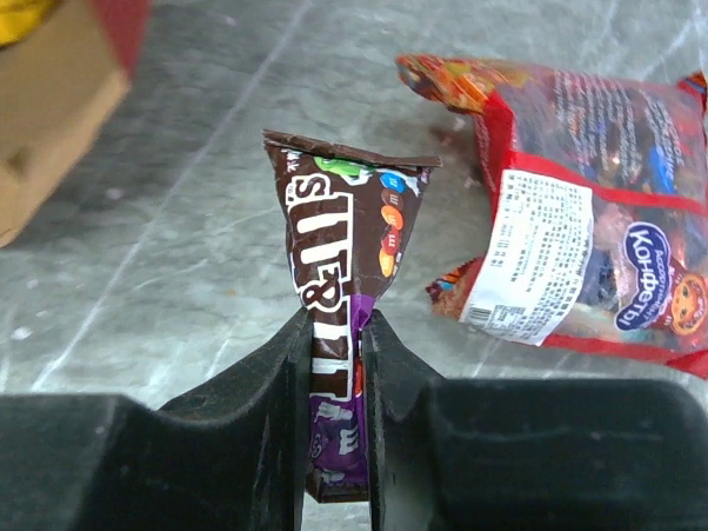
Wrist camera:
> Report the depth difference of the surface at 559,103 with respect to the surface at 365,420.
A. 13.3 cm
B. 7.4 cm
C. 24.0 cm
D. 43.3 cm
A.
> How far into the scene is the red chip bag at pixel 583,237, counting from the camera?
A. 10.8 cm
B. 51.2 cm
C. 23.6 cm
C.
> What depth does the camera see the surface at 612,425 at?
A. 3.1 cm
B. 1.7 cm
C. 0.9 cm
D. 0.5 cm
A.
